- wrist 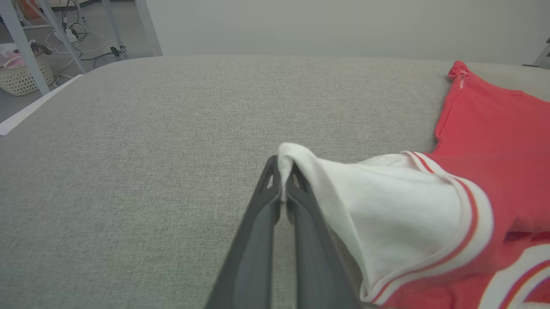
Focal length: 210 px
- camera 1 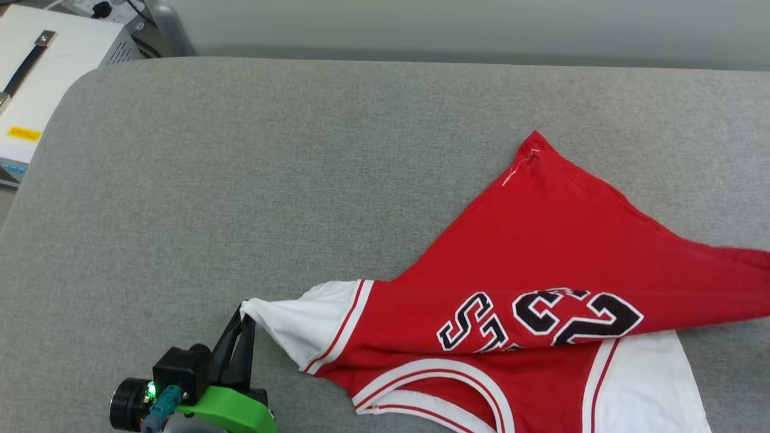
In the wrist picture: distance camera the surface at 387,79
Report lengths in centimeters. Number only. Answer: 31.2
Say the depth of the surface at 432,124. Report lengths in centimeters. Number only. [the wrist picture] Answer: 23.5
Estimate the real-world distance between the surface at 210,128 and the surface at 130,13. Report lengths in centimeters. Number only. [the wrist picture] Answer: 265.5
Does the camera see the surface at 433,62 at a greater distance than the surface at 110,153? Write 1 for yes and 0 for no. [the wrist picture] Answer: 1
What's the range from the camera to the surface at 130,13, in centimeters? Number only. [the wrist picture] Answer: 204.9
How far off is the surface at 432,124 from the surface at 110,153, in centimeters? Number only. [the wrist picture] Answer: 34.4
